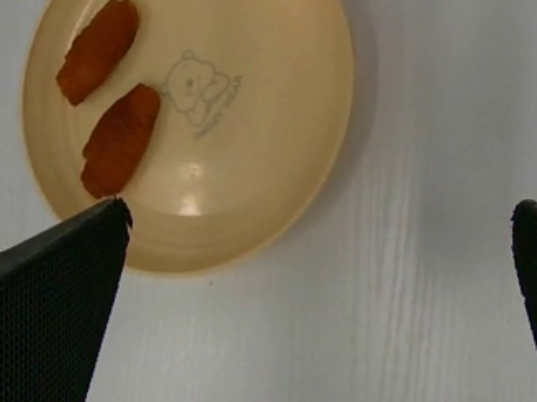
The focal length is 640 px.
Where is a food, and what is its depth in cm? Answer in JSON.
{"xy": [103, 41], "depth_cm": 36.2}
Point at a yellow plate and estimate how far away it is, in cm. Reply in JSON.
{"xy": [241, 44], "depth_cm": 35.0}
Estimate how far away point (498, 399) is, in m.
0.29
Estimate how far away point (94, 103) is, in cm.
37.5
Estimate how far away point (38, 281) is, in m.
0.10
